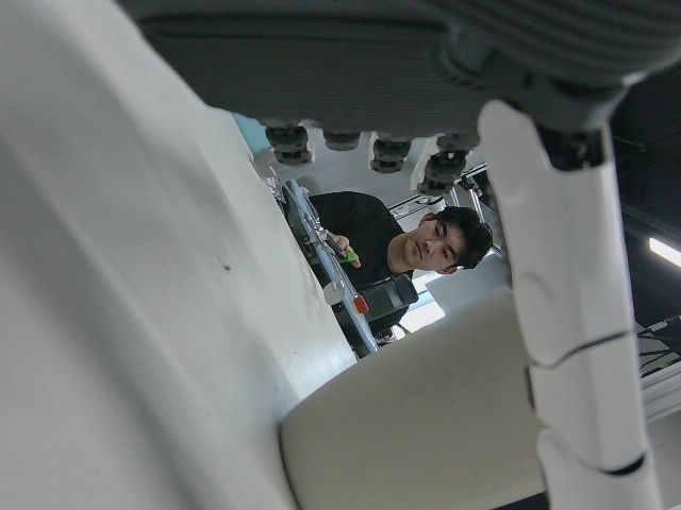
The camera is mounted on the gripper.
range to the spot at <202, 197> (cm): 24.3
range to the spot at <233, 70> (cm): 8.1
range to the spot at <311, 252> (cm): 71.0
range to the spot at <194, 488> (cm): 11.6
